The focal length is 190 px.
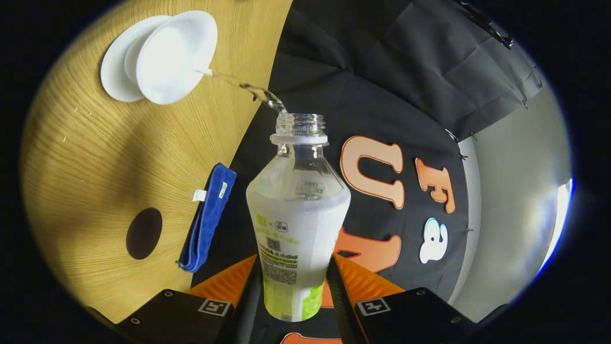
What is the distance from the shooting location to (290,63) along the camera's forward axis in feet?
2.100

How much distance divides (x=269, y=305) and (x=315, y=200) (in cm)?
12.7

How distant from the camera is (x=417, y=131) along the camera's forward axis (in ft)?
2.227

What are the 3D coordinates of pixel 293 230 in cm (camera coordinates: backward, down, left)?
(-7.8, 3.0, 0.5)

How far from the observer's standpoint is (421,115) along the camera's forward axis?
2.286 ft

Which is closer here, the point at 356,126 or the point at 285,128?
the point at 285,128

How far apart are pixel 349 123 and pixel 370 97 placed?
18.1cm

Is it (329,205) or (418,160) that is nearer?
(329,205)

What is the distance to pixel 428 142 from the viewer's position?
0.694 meters

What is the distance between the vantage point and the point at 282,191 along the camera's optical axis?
8.0 cm

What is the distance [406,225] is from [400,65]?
2.691 ft

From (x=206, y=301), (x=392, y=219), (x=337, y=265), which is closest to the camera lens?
(x=206, y=301)

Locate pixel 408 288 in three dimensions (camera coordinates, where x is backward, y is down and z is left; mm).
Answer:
(-514, 524, -428)

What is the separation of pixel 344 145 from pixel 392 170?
0.679 ft

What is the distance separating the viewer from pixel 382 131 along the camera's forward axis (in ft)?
2.128

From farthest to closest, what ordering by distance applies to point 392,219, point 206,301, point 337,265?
1. point 392,219
2. point 337,265
3. point 206,301

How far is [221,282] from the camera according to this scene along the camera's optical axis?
0.083 m

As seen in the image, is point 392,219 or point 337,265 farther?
point 392,219

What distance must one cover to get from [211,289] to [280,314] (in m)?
0.082

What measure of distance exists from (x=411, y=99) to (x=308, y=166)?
0.920m

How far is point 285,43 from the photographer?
630mm

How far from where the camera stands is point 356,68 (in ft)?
2.271

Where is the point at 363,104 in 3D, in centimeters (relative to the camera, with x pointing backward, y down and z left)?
(-65.7, -29.8, -23.2)
